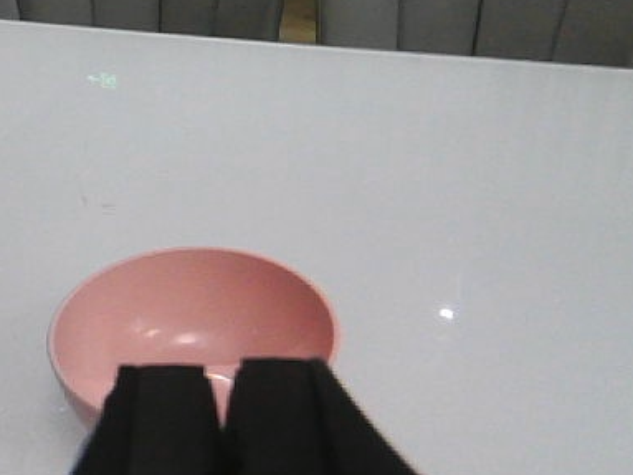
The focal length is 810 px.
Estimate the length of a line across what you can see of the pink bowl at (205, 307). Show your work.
Physical size ≈ 13.6 cm
Edges: (48, 340), (335, 325)
Size in the image = √((335 - 48)² + (340 - 325)²) = 287 px
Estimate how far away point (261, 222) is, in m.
0.58
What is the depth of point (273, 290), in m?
0.42
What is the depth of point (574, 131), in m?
0.70
